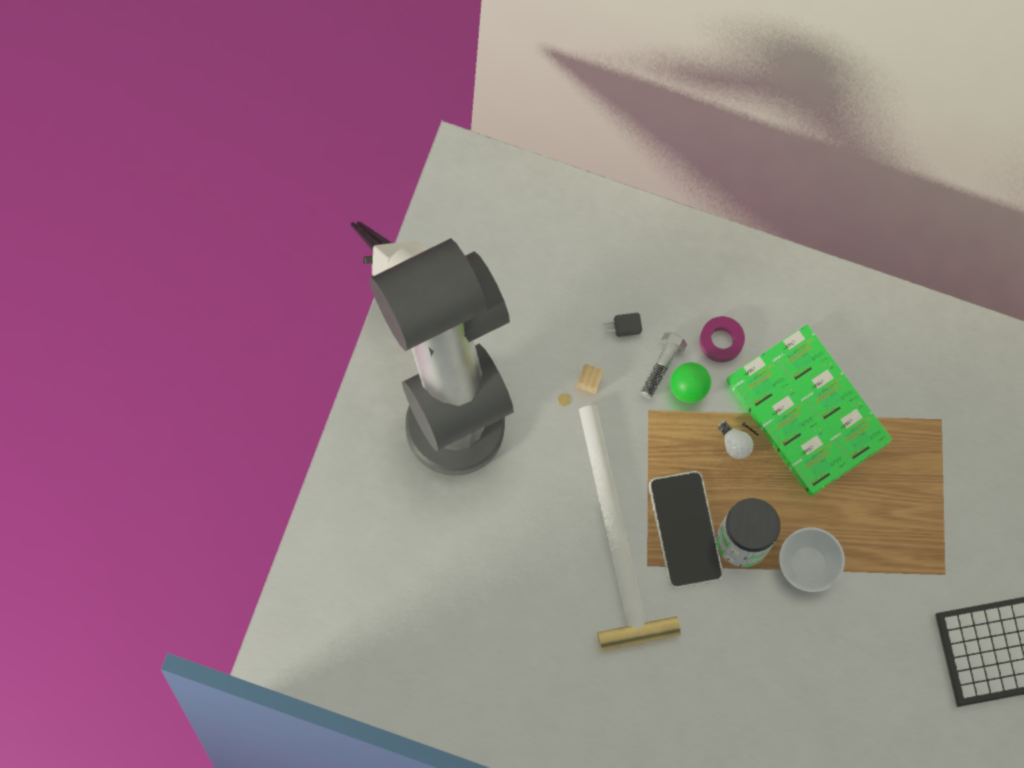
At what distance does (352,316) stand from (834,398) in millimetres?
1022

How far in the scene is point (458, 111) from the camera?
4.476 m

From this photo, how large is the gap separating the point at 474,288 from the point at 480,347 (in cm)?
20.9

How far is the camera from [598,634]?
11.660 ft

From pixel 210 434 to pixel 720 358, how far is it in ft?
3.349

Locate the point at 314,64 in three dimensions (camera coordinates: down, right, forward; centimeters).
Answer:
(-54.3, -33.6, 448.7)

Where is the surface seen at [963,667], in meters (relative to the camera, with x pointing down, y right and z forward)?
(0.384, 0.611, 3.570)

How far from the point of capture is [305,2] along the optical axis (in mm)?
4516

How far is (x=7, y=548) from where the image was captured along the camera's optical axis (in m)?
4.248

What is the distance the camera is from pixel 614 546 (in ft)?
11.766

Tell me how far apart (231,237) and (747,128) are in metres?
0.948

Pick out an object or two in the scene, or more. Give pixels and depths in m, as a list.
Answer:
- bowl (812,559): 3.612 m
- bulb (736,441): 3.617 m

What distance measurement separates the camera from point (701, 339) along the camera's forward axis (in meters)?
3.672

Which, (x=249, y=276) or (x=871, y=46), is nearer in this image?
(x=871, y=46)

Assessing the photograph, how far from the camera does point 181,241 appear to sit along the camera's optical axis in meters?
4.395

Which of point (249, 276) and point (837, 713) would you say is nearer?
point (837, 713)

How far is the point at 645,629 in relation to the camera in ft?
11.664
